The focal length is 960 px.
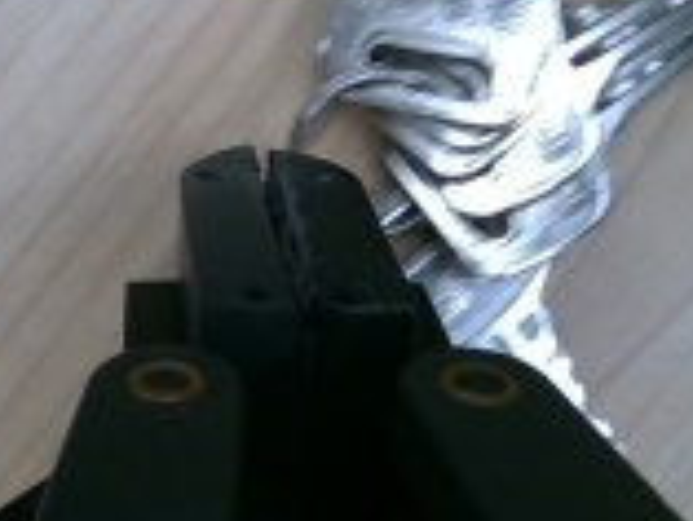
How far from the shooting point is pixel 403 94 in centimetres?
11.3

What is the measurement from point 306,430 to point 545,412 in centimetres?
1.9

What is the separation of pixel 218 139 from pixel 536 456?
0.057 m

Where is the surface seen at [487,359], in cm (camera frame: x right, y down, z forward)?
(1.1, 0.8, 7.9)

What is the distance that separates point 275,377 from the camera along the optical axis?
0.079 meters

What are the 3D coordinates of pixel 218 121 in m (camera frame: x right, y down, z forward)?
(-0.015, -0.016, 0.111)

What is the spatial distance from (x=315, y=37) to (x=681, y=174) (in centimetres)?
4.7

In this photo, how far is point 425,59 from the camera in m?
0.113

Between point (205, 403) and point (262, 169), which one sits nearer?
point (205, 403)

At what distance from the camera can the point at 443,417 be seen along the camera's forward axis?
0.072m

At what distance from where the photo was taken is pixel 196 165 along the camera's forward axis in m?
0.107

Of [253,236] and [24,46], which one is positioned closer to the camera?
[253,236]

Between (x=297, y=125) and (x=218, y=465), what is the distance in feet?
0.188

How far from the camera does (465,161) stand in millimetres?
114

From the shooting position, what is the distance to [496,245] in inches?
4.56

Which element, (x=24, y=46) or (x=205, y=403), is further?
(x=24, y=46)

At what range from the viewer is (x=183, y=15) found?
0.110m

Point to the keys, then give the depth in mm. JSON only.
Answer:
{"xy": [500, 59], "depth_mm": 115}
